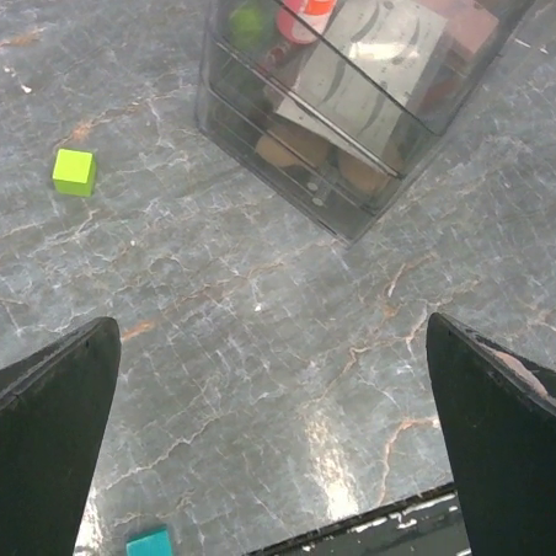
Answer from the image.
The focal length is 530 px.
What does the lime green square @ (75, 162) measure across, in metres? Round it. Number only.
0.03
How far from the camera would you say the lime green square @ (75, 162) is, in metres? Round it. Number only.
0.39
